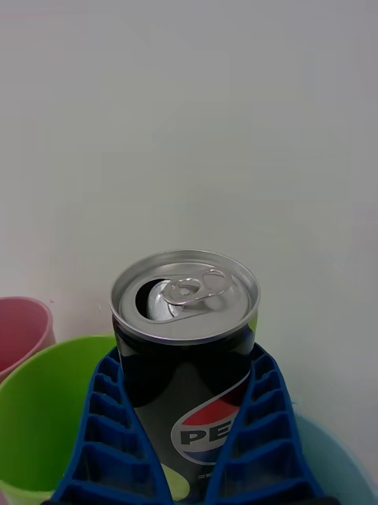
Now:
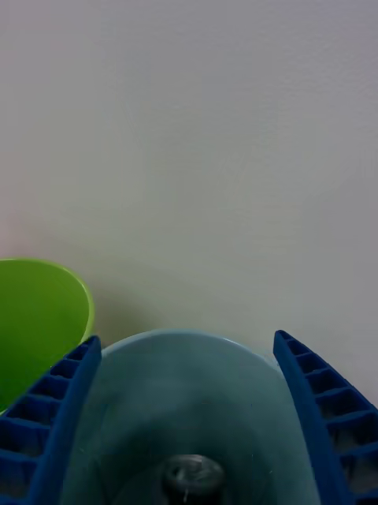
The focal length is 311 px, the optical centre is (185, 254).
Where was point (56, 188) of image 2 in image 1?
[115, 269]
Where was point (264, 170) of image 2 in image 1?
[296, 256]
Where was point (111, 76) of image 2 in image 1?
[164, 186]
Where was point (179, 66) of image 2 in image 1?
[219, 179]
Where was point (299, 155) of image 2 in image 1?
[324, 243]
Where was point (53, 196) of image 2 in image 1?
[112, 276]
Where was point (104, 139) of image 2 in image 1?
[158, 232]
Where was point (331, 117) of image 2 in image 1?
[348, 214]
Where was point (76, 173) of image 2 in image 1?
[134, 258]
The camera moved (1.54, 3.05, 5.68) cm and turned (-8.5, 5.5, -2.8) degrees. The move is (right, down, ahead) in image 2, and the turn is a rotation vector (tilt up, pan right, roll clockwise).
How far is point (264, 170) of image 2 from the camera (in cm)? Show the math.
In image 1: (296, 256)
Lens distortion: small
With the camera's turn undone = (296, 256) rotated by (8.5, -5.5, 2.8) degrees = (265, 215)
Shift in y = 215 - 170 = 45 px
Pixels from centre = 215 - 254 = -39 px
Depth = (focal length × move down - pixels from centre × move ahead) / shift = (311 × 3.05 - (-39) × 5.68) / 45 = (948.55 - (-221.52)) / 45 = 1170.07 / 45 = 26.0 cm
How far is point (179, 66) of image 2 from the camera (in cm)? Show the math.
In image 1: (219, 179)
Lens distortion: small
With the camera's turn undone = (219, 179) rotated by (8.5, -5.5, 2.8) degrees = (195, 130)
Shift in y = 130 - 66 = 64 px
Pixels from centre = 130 - 254 = -124 px
Depth = (focal length × move down - pixels from centre × move ahead) / shift = (311 × 3.05 - (-124) × 5.68) / 64 = (948.55 - (-704.32)) / 64 = 1652.87 / 64 = 25.8 cm
